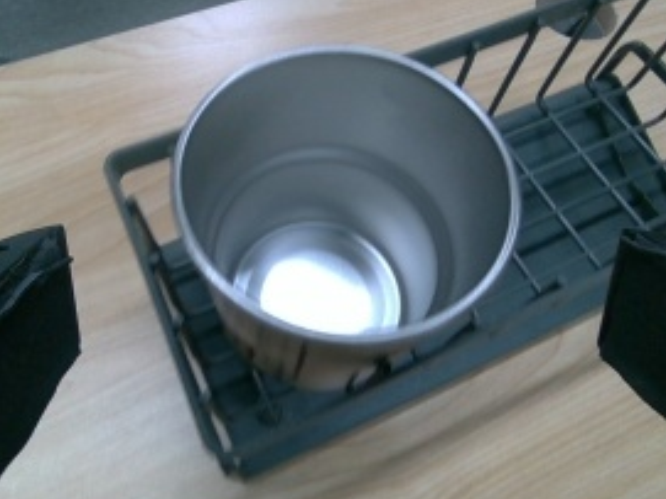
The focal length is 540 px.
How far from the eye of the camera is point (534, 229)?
0.816 feet

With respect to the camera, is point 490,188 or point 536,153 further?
point 536,153

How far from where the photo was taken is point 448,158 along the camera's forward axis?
0.497ft

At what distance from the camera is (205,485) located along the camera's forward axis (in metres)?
0.209

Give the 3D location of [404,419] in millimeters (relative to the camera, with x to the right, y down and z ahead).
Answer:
(29, 70, 227)

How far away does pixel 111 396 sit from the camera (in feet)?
0.717

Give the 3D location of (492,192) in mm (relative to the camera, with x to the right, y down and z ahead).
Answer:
(40, -14, 139)

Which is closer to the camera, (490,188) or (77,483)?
(490,188)

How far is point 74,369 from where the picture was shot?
221 mm

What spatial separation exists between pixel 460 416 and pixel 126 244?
169 mm

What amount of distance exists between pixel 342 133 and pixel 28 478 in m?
0.182

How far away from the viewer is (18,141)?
10.46 inches

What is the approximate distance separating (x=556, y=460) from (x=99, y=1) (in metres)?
1.306

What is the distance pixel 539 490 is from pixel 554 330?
0.067 m

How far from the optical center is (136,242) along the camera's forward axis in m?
0.145

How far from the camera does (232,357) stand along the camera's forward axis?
206 mm

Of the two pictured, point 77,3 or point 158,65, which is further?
point 77,3
